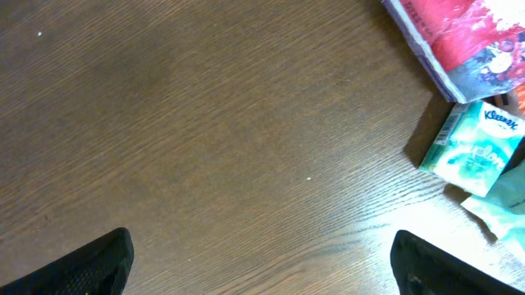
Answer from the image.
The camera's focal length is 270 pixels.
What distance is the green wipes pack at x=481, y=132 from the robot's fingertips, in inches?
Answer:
9.2 in
